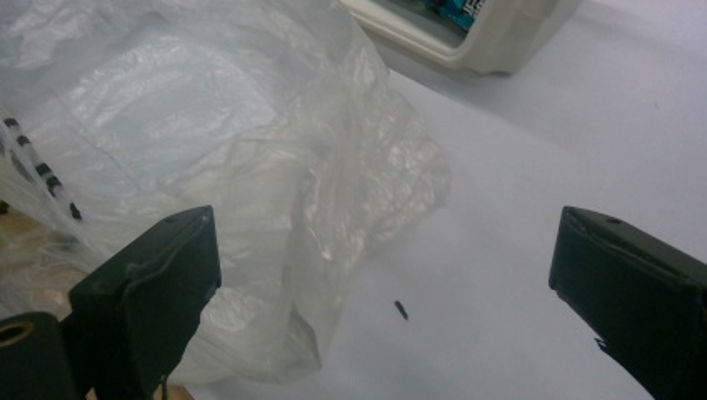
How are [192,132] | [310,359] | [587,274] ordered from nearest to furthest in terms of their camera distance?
1. [587,274]
2. [310,359]
3. [192,132]

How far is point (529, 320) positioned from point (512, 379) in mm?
29

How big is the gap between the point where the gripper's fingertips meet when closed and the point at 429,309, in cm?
8.2

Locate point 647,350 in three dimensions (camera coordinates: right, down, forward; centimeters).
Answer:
(5.4, 2.8, 6.5)

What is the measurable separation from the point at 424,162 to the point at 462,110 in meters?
0.055

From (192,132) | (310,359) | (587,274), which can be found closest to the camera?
(587,274)

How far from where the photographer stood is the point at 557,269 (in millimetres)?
86

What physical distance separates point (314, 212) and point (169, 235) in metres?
0.116

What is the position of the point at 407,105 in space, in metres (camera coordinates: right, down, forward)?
(0.037, -0.064, 0.247)

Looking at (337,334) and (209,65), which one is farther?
(209,65)

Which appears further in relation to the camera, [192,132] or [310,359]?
[192,132]

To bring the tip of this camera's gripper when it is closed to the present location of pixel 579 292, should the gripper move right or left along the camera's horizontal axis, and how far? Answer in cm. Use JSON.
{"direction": "right", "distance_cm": 4.2}

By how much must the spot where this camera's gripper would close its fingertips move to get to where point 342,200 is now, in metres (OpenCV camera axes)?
(-0.014, -0.006, 0.088)

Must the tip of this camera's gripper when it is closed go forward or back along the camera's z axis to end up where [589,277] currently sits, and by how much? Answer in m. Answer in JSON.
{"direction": "back", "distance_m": 0.035}

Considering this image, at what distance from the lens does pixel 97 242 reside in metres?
0.181

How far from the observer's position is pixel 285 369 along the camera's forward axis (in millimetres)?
157

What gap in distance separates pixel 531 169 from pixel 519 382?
12.4cm

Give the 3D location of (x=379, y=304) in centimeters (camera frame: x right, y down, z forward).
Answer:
(1.3, 5.0, 17.5)

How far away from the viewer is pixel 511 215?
205mm

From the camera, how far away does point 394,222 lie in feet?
0.649

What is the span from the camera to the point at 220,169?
0.207 metres

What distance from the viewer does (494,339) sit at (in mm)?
169

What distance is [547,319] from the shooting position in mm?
175

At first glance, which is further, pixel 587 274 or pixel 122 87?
pixel 122 87

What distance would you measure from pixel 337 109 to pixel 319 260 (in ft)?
0.318

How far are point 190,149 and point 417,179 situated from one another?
13.7 centimetres

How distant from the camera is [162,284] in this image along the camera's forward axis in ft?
0.222
